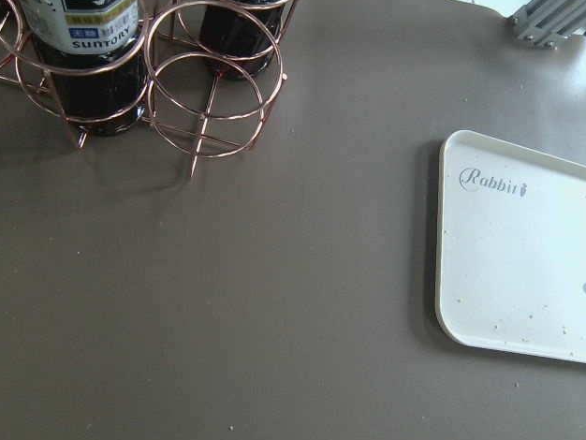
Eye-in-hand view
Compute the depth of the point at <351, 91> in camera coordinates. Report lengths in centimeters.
44.2
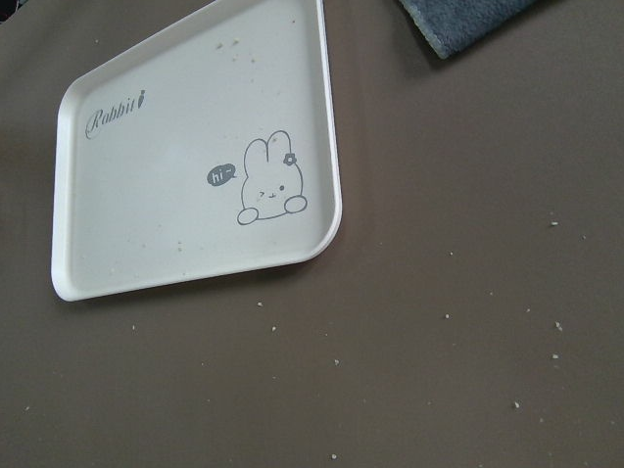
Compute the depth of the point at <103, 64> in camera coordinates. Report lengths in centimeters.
43.6
